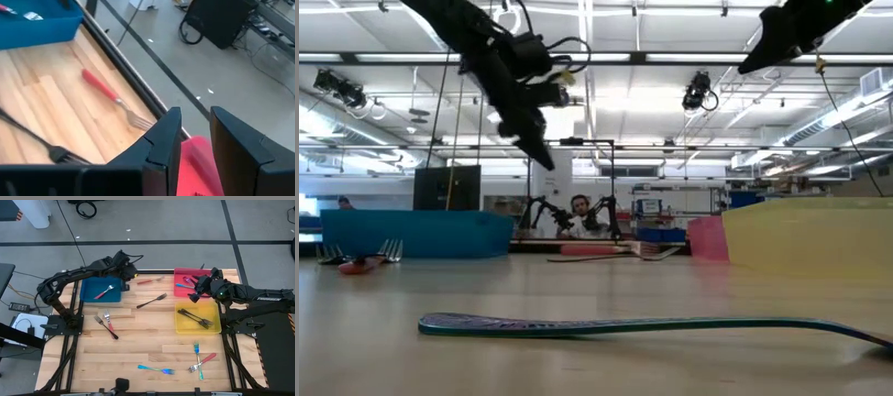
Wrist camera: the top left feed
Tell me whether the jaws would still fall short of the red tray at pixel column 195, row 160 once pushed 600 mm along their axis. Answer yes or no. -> No
